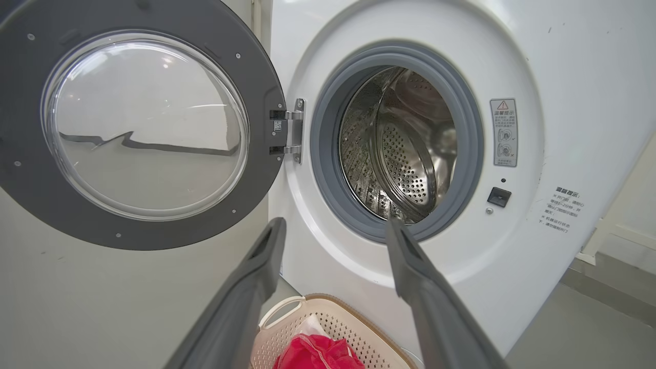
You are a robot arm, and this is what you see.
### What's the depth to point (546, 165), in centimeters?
It's 26.5cm away.

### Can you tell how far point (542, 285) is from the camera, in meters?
It's 0.289m away.

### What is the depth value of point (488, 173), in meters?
Roughly 0.323m.

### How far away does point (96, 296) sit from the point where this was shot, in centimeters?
That's 62.0cm.

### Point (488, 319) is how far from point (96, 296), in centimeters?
approx 86.8cm

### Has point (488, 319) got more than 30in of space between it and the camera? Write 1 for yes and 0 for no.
0

